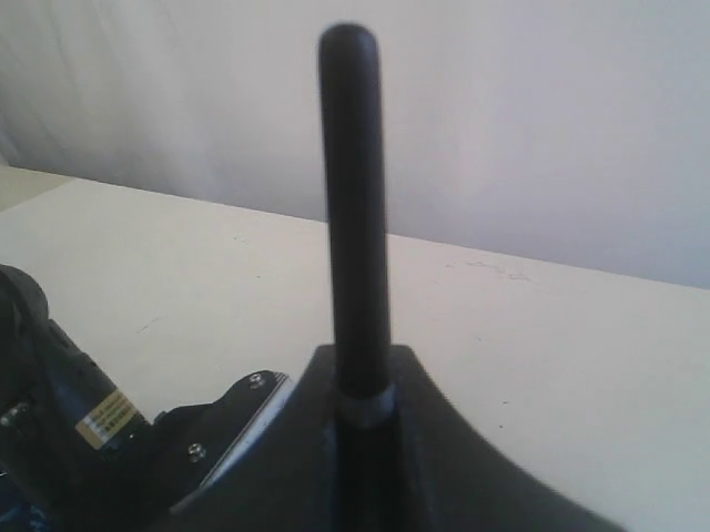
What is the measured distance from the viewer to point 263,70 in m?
0.803

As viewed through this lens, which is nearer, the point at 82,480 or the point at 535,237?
the point at 82,480

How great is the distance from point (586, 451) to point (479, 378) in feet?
0.316

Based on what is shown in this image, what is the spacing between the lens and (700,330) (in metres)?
0.429

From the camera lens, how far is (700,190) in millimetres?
508

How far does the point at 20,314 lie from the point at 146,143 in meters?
0.977

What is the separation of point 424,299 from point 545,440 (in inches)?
7.80

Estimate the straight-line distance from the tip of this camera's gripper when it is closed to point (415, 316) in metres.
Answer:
0.410

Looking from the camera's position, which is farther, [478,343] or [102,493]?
[478,343]

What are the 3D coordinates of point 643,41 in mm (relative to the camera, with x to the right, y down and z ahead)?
(251, -174, 477)

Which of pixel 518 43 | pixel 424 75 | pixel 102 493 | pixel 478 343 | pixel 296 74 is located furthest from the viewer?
pixel 296 74

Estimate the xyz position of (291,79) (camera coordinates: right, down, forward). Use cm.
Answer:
(-8.8, -23.1, 77.5)

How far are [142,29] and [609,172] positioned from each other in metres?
0.798

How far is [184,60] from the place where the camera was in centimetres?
91.9

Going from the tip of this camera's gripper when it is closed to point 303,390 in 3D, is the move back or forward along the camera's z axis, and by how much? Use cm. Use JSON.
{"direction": "back", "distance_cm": 2.0}

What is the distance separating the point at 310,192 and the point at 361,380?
31.13 inches

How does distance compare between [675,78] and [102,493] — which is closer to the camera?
[102,493]

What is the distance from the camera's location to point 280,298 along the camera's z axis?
0.607 meters

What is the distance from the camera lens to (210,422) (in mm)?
239

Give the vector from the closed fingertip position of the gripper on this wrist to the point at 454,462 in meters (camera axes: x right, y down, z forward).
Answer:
(0.012, -0.004, -0.045)

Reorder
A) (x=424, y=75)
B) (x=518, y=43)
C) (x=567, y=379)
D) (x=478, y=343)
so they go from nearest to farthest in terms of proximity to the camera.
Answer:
1. (x=567, y=379)
2. (x=478, y=343)
3. (x=518, y=43)
4. (x=424, y=75)

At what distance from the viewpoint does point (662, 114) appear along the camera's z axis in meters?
0.496

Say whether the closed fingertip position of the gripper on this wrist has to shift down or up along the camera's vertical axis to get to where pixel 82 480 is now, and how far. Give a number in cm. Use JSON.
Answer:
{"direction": "down", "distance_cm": 6.9}

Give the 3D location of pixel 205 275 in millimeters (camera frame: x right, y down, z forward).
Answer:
(-188, 42, 695)

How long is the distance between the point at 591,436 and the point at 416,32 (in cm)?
44.6

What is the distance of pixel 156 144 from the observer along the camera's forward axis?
1.123 m

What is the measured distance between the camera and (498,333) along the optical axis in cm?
47.8
